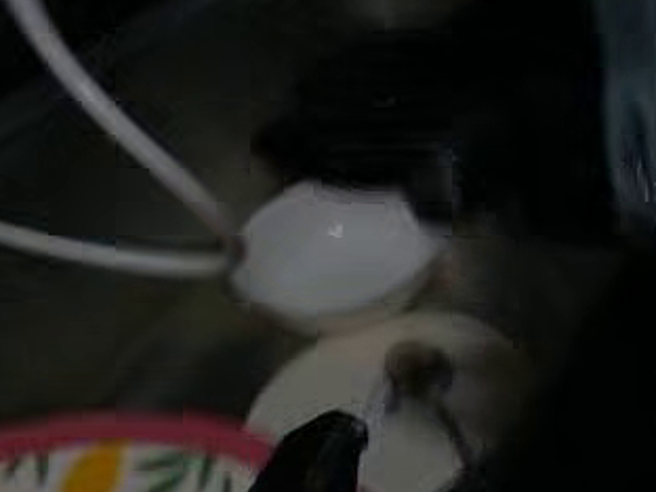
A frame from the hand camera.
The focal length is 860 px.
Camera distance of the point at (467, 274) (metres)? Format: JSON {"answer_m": 0.573}
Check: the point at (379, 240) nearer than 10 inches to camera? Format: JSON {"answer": false}
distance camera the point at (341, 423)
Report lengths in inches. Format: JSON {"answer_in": 4.3}
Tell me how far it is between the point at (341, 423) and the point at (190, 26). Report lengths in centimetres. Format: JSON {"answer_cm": 50.9}
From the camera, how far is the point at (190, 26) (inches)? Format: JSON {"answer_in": 22.9}
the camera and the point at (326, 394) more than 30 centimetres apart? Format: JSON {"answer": true}
